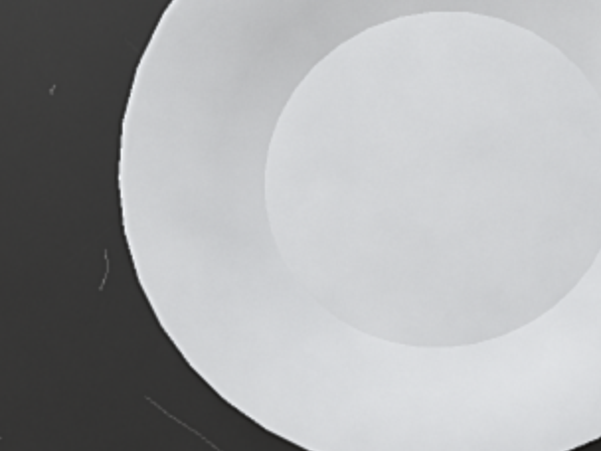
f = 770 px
In this picture, how far from the camera is the plate seen at x=449, y=161?
a: 136.2 centimeters
b: 14.2 centimeters
c: 64.1 centimeters
d: 30.2 centimeters
d
What's the distance from my viewpoint to the spot at pixel x=291, y=323?
a: 33.0 centimeters
b: 67.6 centimeters
a
Is the gap between the camera and the spot at pixel x=285, y=32 smaller than 10 centimeters?
a: Yes
b: No
b
How far into the scene is the spot at pixel x=188, y=171, counting from the camera?
a: 64.5 centimeters
b: 14.2 centimeters
c: 6.7 centimeters
d: 30.3 centimeters
d
Could you estimate how far the spot at pixel x=594, y=163 is from the camera?
a: 29.6 centimeters
b: 46.4 centimeters
c: 18.9 centimeters
a
Straight-line distance, the spot at pixel x=188, y=171 to the plate seen at x=449, y=161?
a: 15.2 centimeters
b: 22.7 centimeters
c: 33.9 centimeters
d: 10.2 centimeters
d
